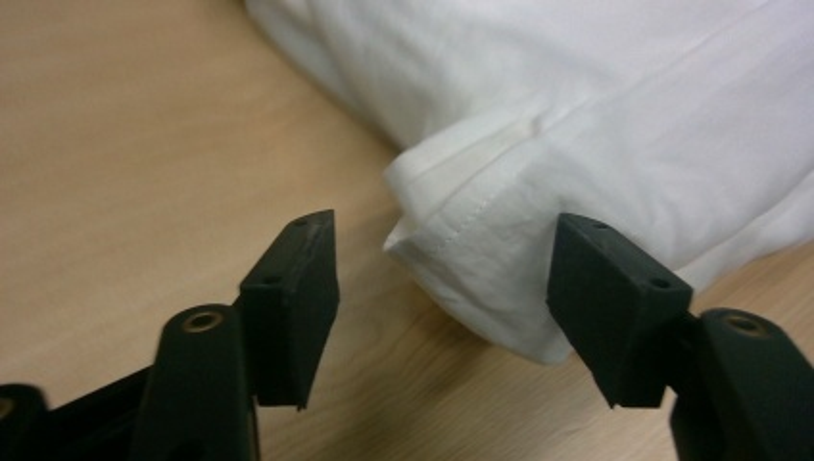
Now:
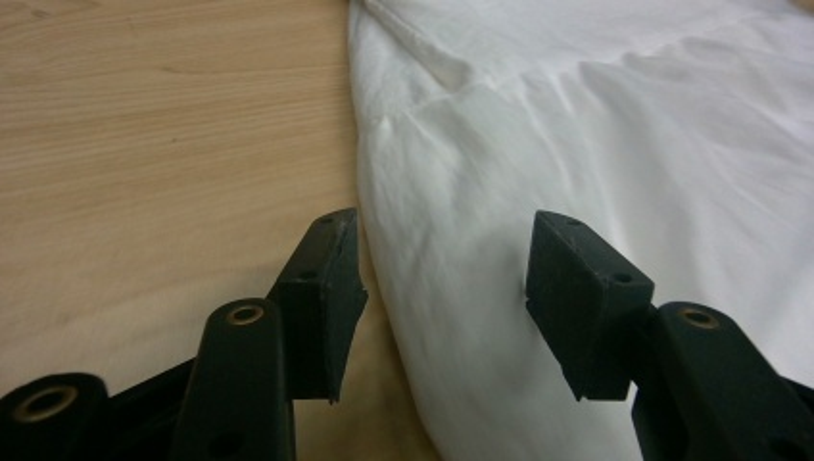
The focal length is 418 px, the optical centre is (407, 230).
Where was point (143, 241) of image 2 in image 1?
[140, 115]
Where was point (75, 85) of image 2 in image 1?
[87, 31]
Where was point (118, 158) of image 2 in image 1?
[120, 71]
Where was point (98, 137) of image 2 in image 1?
[106, 60]
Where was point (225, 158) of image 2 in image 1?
[192, 64]
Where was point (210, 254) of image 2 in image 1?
[184, 118]
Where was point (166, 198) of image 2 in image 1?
[153, 91]
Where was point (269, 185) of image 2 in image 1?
[224, 76]
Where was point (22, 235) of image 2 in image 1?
[64, 118]
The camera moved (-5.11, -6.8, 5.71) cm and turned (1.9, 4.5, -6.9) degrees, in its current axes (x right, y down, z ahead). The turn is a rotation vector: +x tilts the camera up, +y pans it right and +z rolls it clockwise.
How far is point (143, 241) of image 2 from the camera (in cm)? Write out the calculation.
Match in image 1: (140, 115)
Lens distortion: small
Corrected for the turn = (140, 115) rotated by (-1.9, -4.5, 6.9) degrees = (110, 89)
Parallax in y = 89 - 241 = -152 px
Pixels from centre = 89 - 230 = -141 px
Depth = (focal length * move down - pixels from centre * move ahead) / parallax = (418 * (-6.8) - (-141) * 5.71) / (-152) = (-2842.4 - (-805.11)) / (-152) = -2037.29 / (-152) = 13.4 cm
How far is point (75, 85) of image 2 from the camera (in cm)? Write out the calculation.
Match in image 1: (87, 31)
Lens distortion: small
Corrected for the turn = (87, 31) rotated by (-1.9, -4.5, 6.9) degrees = (65, -5)
Parallax in y = -5 - 85 = -90 px
Pixels from centre = -5 - 230 = -235 px
Depth = (focal length * move down - pixels from centre * move ahead) / parallax = (418 * (-6.8) - (-235) * 5.71) / (-90) = (-2842.4 - (-1341.85)) / (-90) = -1500.55 / (-90) = 16.7 cm
